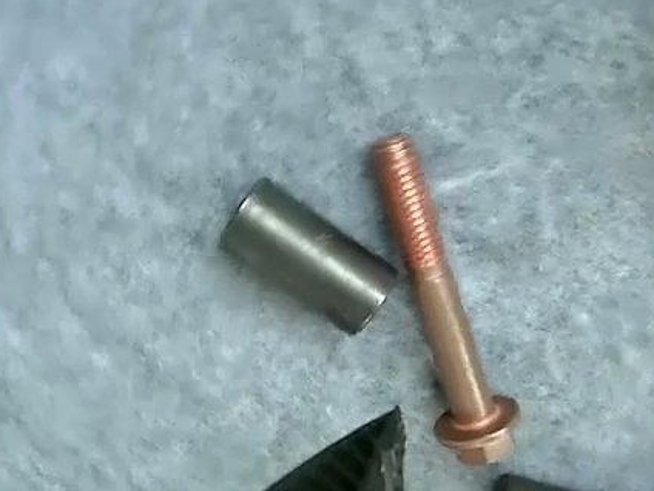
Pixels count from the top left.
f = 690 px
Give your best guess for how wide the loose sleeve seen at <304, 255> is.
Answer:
The real-world width of the loose sleeve seen at <304, 255> is close to 1.7 centimeters.
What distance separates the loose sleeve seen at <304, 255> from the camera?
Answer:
The loose sleeve seen at <304, 255> sits 13.9 centimeters from the camera.
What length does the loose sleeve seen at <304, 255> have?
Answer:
Measured end to end, the loose sleeve seen at <304, 255> is approximately 3.4 centimeters.
